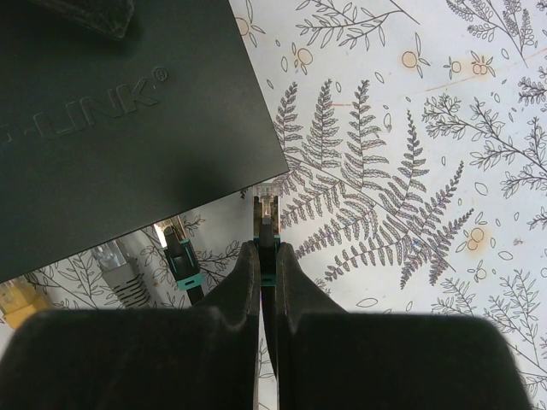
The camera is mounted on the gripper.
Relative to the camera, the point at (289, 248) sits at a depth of 138 mm.
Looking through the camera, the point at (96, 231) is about 134 mm away.
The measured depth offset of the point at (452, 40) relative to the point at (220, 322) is 135 mm.
